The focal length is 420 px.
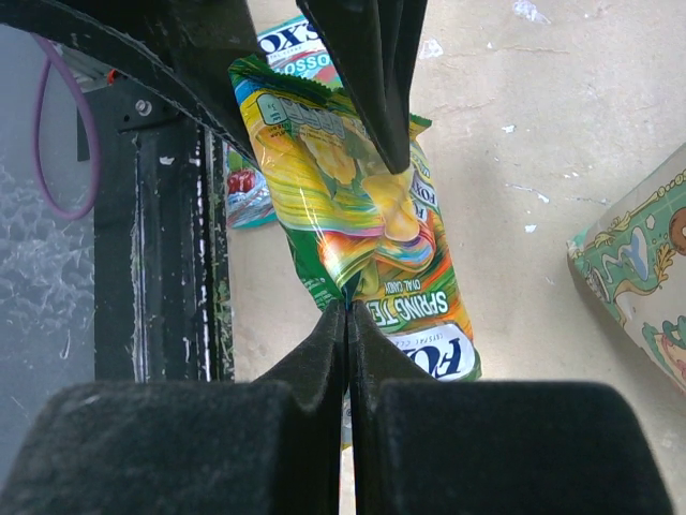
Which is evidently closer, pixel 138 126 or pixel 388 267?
pixel 388 267

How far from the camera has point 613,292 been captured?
230 mm

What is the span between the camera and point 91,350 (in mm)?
367

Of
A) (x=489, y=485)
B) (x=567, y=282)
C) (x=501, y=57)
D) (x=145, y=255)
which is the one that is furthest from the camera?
(x=145, y=255)

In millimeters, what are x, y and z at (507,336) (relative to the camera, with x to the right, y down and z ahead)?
(106, 49, 282)

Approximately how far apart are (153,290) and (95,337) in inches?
2.73

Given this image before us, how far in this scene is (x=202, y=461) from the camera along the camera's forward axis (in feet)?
0.10

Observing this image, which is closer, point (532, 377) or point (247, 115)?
point (247, 115)

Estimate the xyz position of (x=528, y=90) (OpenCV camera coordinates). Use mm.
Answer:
(125, -120, 291)

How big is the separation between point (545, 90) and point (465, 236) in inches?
4.49

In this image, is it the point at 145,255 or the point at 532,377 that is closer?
the point at 532,377

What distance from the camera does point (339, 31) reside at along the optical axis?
11.0 centimetres

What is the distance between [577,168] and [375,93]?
0.675 feet

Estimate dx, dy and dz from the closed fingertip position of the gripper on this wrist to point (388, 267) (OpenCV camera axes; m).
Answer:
(0.017, -0.014, 0.029)

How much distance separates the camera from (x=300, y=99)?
0.16m

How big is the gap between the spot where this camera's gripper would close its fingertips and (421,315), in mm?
59

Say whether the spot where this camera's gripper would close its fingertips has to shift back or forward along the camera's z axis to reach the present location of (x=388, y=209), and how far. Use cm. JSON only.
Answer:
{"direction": "forward", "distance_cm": 2.4}

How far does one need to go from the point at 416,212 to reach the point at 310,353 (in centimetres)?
12.2

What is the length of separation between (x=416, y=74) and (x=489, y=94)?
56 mm

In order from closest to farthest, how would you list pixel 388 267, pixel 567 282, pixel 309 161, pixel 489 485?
1. pixel 489 485
2. pixel 309 161
3. pixel 388 267
4. pixel 567 282

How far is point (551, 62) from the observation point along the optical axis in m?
0.29

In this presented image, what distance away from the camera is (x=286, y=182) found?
0.14 m

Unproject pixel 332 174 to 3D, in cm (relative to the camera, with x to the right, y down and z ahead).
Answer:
(-0.6, -3.2, 15.1)

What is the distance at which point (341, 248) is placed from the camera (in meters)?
0.14

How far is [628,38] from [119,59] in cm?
30.9

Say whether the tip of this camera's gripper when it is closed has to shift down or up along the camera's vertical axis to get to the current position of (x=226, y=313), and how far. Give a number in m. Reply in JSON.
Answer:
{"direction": "down", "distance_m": 0.027}

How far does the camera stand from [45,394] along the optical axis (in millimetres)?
376
